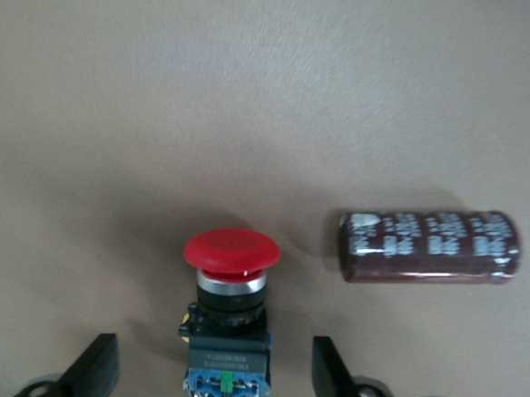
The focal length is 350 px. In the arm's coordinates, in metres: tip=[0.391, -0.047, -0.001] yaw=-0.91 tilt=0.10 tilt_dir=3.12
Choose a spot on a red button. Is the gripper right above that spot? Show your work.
Red button: pixel (230, 317)
Where the gripper would land: (218, 346)
Error right in the picture ≈ 0.008 m
Error up in the picture ≈ 0.024 m
Picture right, in the arm's axes = (cos(yaw), sin(yaw)) = (cos(-0.91), sin(-0.91)) = (0.614, -0.790)
Picture up, in the arm's axes = (-sin(yaw), cos(yaw)) = (0.790, 0.614)
Move = error right × picture right + error up × picture up = 0.008 × (0.614, -0.790) + 0.024 × (0.790, 0.614) = (0.024, 0.008) m
Target = tip + move = (0.391, -0.047) + (0.024, 0.008) = (0.415, -0.039) m
Length of the move = √(0.024² + 0.008²) = 0.025 m
Lined up (within 0.02 m)? 0.025 ≥ 0.02, so no
